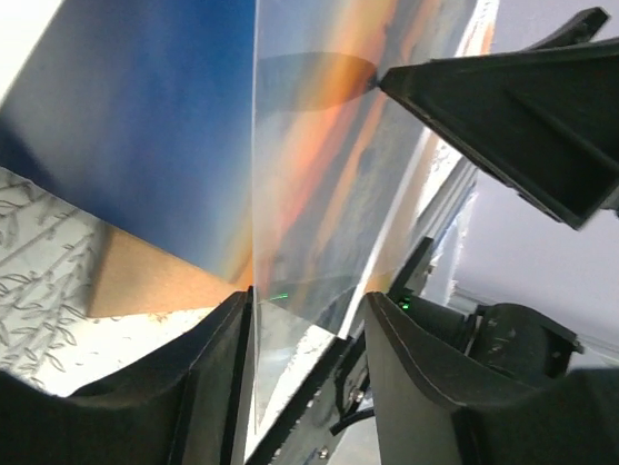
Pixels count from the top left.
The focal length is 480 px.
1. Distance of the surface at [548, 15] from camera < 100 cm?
Yes.
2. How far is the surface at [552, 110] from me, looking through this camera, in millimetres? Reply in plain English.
From where the picture was taken, the surface at [552, 110] is about 165 mm away.
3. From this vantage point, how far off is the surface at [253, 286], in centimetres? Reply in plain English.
Seen from the camera, the surface at [253, 286] lies at a depth of 21.3 cm.
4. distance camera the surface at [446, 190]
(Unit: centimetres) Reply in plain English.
Along the camera's viewing axis, the surface at [446, 190] is 52.1 cm out.
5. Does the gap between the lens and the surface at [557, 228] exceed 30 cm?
Yes.
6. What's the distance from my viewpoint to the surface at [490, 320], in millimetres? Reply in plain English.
The range from the camera to the surface at [490, 320] is 395 mm.
